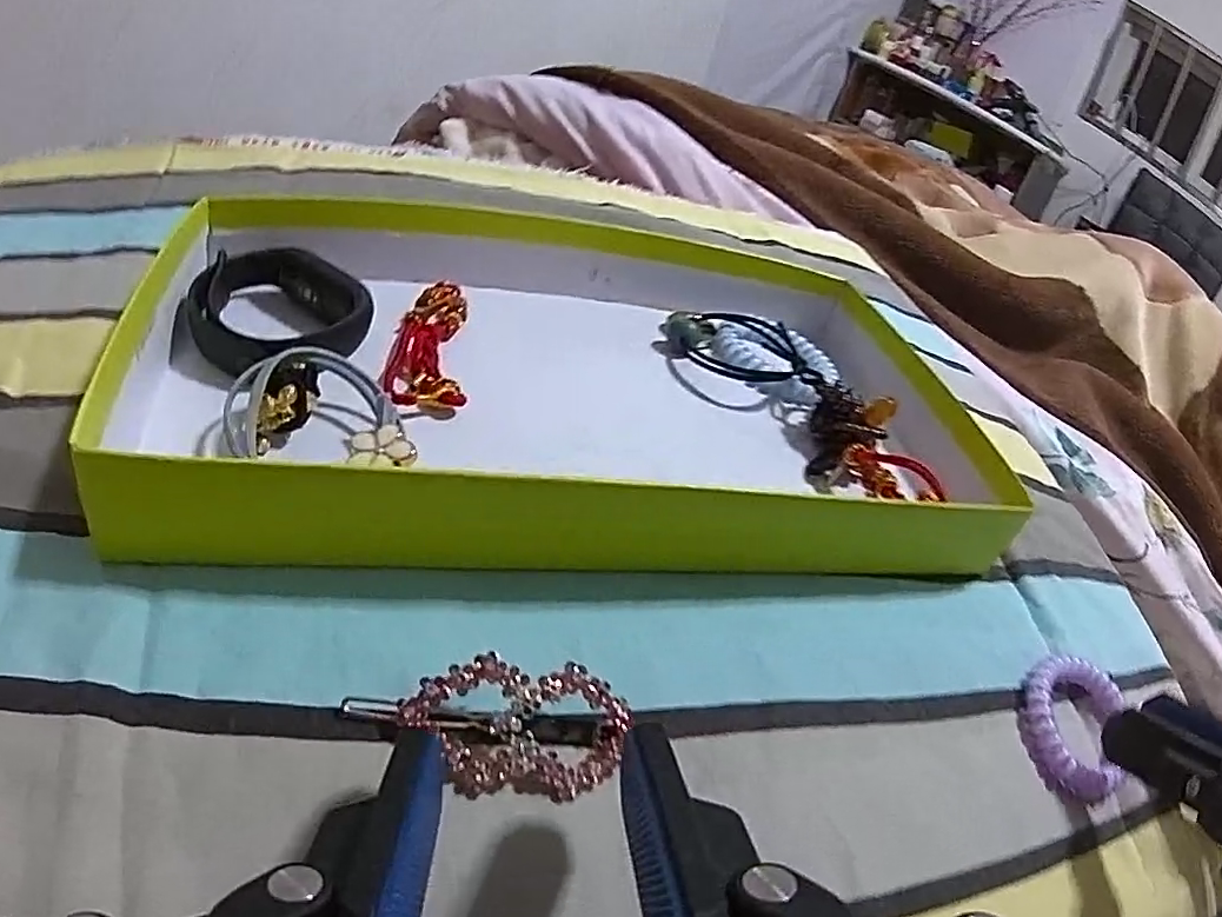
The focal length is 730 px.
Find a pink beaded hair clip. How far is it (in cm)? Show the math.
Location: (495, 750)
Endpoints: (484, 793), (489, 652)
Span in pixels = √((489 - 484)² + (793 - 652)²) = 141 px
Actual span ≈ 2.8 cm
Distance from the camera = focal length · actual span / span in pixels = 730 · 2.8 / 141 = 14.5 cm
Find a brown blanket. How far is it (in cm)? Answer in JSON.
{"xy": [1123, 352], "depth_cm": 54.6}
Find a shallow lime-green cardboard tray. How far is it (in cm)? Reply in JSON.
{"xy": [148, 506], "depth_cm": 13.9}
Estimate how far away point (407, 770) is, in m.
0.100
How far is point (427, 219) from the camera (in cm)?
24.9
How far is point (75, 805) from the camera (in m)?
0.112
